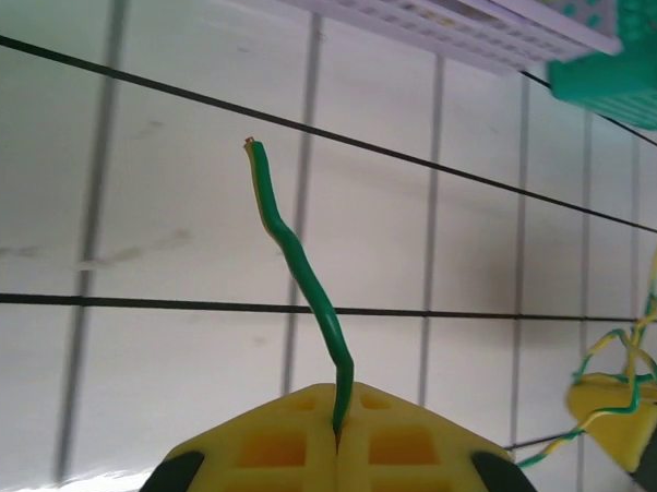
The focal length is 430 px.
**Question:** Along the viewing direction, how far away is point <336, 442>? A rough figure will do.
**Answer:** It's 3 inches away.

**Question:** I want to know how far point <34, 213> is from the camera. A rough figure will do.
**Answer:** Point <34, 213> sits about 7 inches away.

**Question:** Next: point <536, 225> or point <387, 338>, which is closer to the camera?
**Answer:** The closer one is point <387, 338>.

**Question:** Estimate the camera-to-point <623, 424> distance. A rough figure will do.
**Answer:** Its depth is about 8 inches.

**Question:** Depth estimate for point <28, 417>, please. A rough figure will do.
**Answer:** It's 7 inches away.

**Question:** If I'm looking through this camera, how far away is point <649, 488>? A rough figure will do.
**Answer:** The depth is 7 inches.

